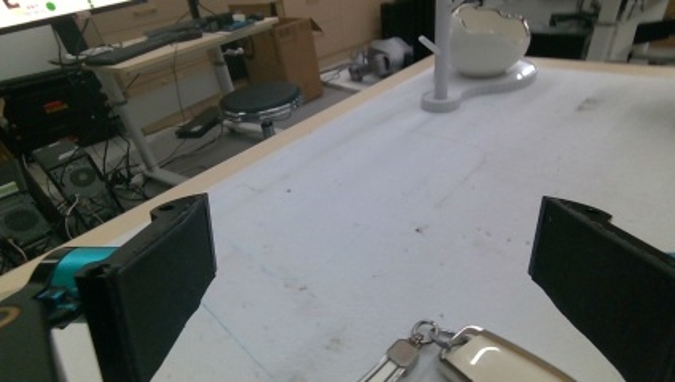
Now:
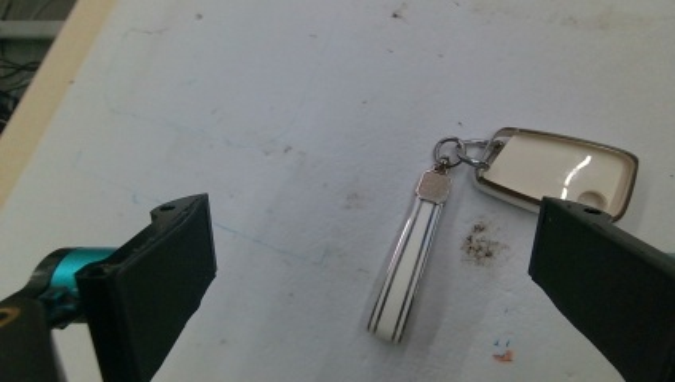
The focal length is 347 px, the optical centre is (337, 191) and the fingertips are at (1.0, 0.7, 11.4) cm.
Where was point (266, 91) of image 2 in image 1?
[308, 246]
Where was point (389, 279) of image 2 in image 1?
out of view
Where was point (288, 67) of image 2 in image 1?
[331, 237]
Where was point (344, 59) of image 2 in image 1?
[371, 245]
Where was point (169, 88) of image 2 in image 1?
[245, 223]
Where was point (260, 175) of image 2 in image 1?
[273, 299]
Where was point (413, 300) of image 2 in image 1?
out of view
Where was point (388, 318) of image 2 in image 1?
out of view
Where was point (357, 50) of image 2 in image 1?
[383, 242]
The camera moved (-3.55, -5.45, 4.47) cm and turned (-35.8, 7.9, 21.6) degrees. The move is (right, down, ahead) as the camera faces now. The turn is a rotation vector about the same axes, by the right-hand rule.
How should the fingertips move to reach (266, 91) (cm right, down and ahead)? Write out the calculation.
Same point in image 1: (308, 246)
Lens distortion: small
Without the rotation = (308, 246) rotated by (35.8, -7.9, -21.6) degrees = (234, 39)
Parallax in y = 39 - 91 = -52 px
Pixels from centre = 39 - 191 = -152 px
Depth = (focal length * move down - pixels from centre * move ahead) / parallax = (347 * (-5.45) - (-152) * 4.47) / (-52) = (-1891.15 - (-679.44)) / (-52) = -1211.71 / (-52) = 23.3 cm
Right of the camera = (x - centre x) * depth / focal length = (266 - 337) * 23.3 / 347 = -4.8 cm
Down from the camera = (y - centre y) * depth / focal length = (91 - 191) * 23.3 / 347 = -6.7 cm
Offset = (right, down, depth) - fingertips = (-4.8, -6.7, 23.3) - (1.0, 0.7, 11.4) = (-5.8, -7.4, 11.9) cm
Would the fingertips close on that exact spot? no
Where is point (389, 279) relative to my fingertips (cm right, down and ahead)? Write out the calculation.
Same point in image 1: out of view, so can't triangulate
Estimated depth ≈ 17.4 cm
Right of the camera = (x - centre x) * depth / focal length = (389 - 337) * 17.4 / 347 = 2.6 cm
Down from the camera = (y - centre y) * depth / focal length = (279 - 191) * 17.4 / 347 = 4.4 cm
Offset = (right, down, depth) - fingertips = (2.6, 4.4, 17.4) - (1.0, 0.7, 11.4) = (1.6, 3.7, 6.0) cm
Would the fingertips close on that exact spot? no
